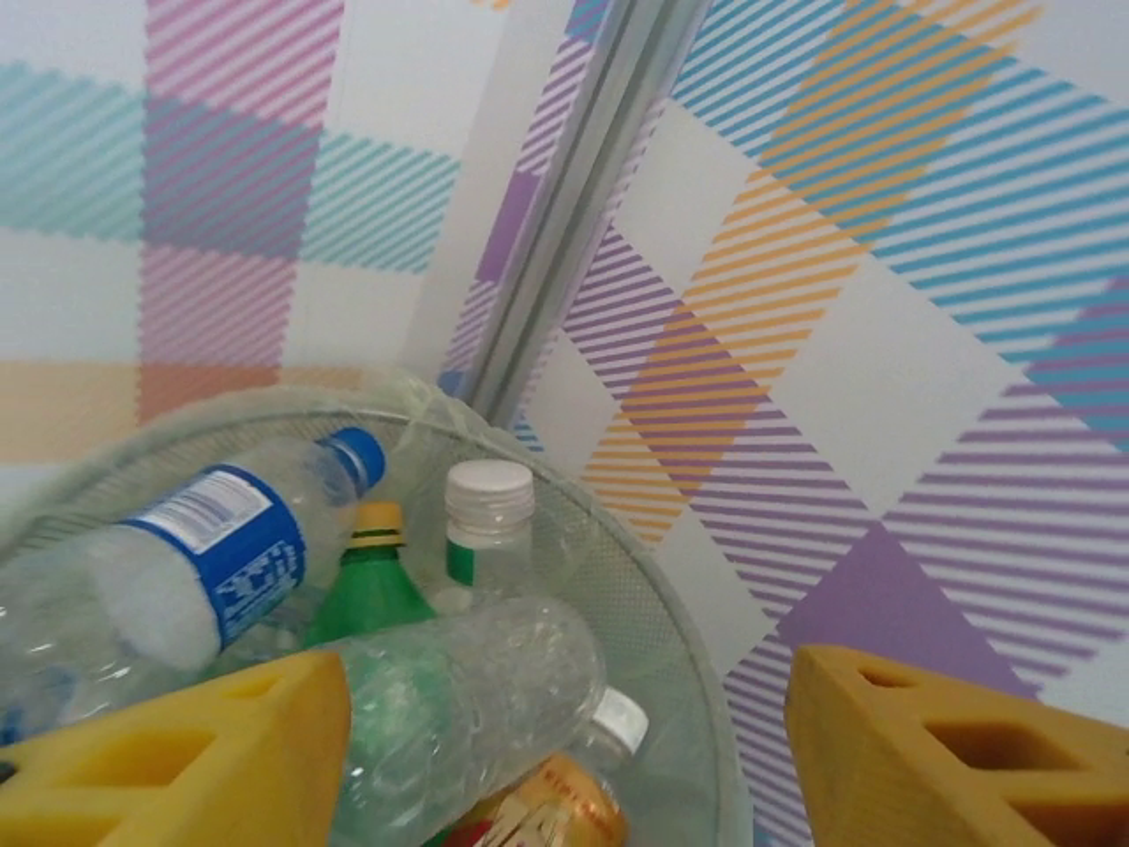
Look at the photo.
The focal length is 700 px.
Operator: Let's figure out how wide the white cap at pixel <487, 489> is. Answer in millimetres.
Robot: 39
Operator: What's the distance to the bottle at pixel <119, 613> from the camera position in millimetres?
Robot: 201
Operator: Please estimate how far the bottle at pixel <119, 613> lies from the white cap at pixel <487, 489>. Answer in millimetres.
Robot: 148
